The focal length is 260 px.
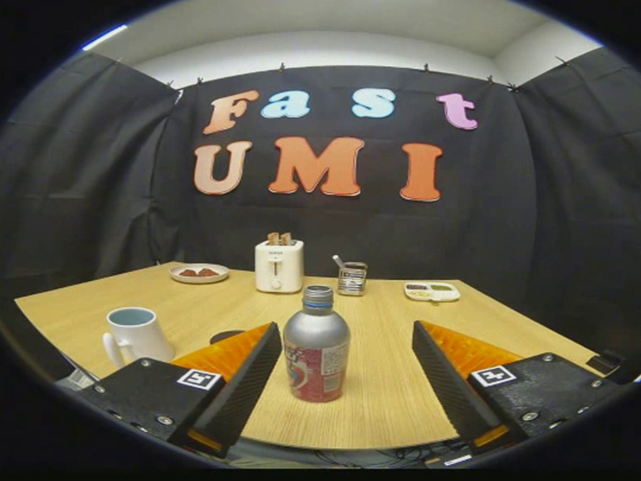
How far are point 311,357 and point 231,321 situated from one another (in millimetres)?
347

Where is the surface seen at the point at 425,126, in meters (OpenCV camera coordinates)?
(0.429, -0.538, 0.889)

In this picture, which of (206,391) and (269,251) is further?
(269,251)

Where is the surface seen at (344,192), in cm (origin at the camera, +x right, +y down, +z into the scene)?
(9.1, -21.2, 96.9)

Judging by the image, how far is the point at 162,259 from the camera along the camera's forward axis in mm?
1120

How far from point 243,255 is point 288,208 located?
307 mm

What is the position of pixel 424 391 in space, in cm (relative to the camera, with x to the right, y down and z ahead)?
(13.9, 24.5, 26.9)

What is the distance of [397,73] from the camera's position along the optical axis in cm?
89.1

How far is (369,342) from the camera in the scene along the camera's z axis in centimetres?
45.0

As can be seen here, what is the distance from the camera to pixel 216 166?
1.061m

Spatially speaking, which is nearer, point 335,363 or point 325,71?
point 335,363

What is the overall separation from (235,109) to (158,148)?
19.46 inches

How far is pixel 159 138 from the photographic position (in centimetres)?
108.2

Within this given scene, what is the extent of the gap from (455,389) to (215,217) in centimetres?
114.9

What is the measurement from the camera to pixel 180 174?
43.26 inches

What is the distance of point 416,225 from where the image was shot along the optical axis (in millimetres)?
930

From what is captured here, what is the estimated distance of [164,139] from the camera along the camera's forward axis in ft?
3.526

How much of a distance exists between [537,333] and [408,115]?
100.4 centimetres

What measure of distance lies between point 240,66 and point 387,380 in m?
1.739

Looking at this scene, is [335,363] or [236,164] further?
[236,164]

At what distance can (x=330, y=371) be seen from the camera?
0.252m

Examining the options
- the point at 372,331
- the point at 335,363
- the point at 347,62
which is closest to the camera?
the point at 335,363

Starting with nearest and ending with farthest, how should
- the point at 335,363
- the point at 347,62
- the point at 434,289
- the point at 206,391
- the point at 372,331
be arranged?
the point at 206,391 < the point at 335,363 < the point at 372,331 < the point at 434,289 < the point at 347,62
